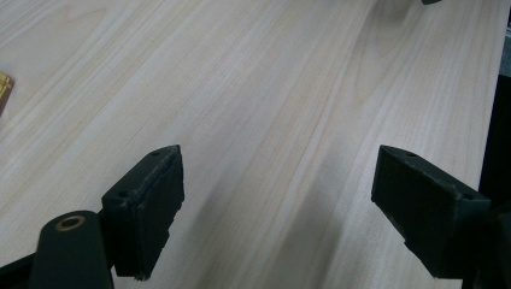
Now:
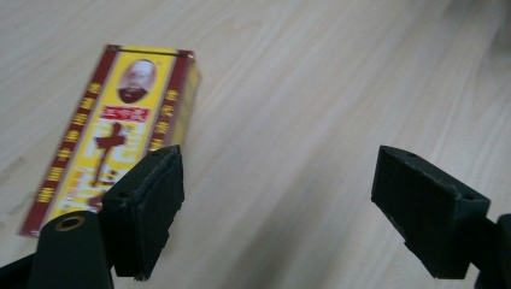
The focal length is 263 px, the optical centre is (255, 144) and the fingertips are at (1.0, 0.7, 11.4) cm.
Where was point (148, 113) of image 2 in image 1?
out of view
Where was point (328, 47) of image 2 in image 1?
[188, 34]
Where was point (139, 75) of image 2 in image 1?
out of view
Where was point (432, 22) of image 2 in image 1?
out of view
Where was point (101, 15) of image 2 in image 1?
out of view
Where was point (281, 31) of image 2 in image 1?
[131, 19]
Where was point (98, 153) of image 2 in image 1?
out of view
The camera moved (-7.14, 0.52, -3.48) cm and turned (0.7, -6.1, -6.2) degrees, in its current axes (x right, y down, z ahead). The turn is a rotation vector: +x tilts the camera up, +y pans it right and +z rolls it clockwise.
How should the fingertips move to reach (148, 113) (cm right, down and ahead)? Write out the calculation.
In image 1: out of view, so can't triangulate
Depth by eye: about 14.6 cm
Right of the camera = (x - centre x) * depth / focal length = (148 - 255) * 14.6 / 263 = -5.9 cm
Down from the camera = (y - centre y) * depth / focal length = (113 - 144) * 14.6 / 263 = -1.7 cm
Offset = (right, down, depth) - fingertips = (-5.9, -1.7, 14.6) - (1.0, 0.7, 11.4) = (-6.9, -2.4, 3.2) cm
Is that point where the fingertips would close? no
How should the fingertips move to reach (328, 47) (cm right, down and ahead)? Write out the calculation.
In image 1: (188, 34)
Lens distortion: small
With the camera's turn undone = (188, 34) rotated by (-0.7, 6.1, 6.2) degrees = (229, 35)
Disparity in x = 229 - 328 = -99 px
Pixels from centre = 229 - 255 = -26 px
Depth = (focal length * move right - pixels from centre * move ahead) / disparity = (263 * (-7.14) - (-26) * (-3.48)) / (-99) = (-1877.82 - 90.48) / (-99) = -1968.3 / (-99) = 19.9 cm
Right of the camera = (x - centre x) * depth / focal length = (328 - 255) * 19.9 / 263 = 5.5 cm
Down from the camera = (y - centre y) * depth / focal length = (47 - 144) * 19.9 / 263 = -7.3 cm
Offset = (right, down, depth) - fingertips = (5.5, -7.3, 19.9) - (1.0, 0.7, 11.4) = (4.5, -8.0, 8.5) cm
Is that point where the fingertips would close? no
